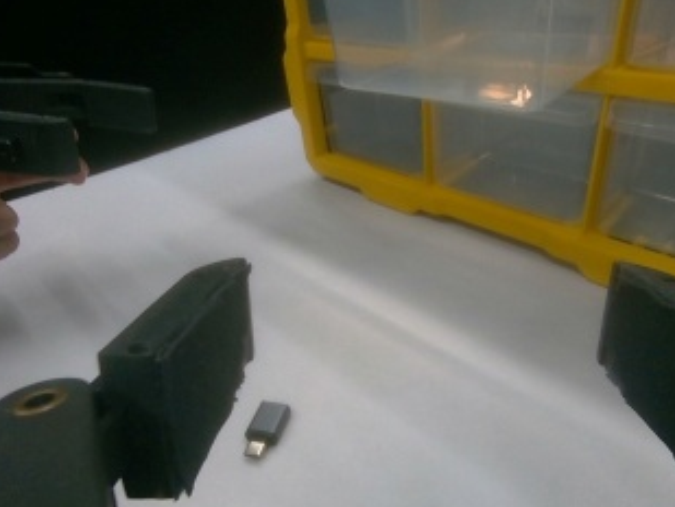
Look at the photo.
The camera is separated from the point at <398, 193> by 368 millimeters.
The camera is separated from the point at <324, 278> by 315 millimeters.
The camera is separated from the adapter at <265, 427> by 213 millimeters.
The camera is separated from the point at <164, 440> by 67 millimeters.
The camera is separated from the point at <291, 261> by 338 millimeters.
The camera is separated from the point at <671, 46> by 206 millimeters.
